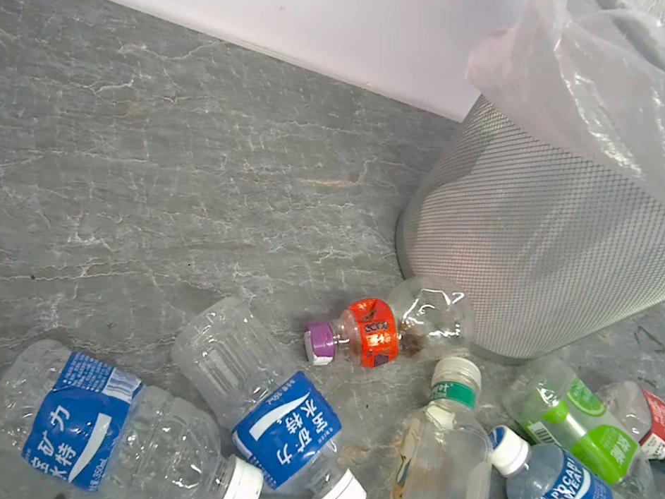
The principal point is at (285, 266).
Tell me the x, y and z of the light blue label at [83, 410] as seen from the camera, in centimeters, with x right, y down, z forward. (-12.3, 7.9, 27.4)
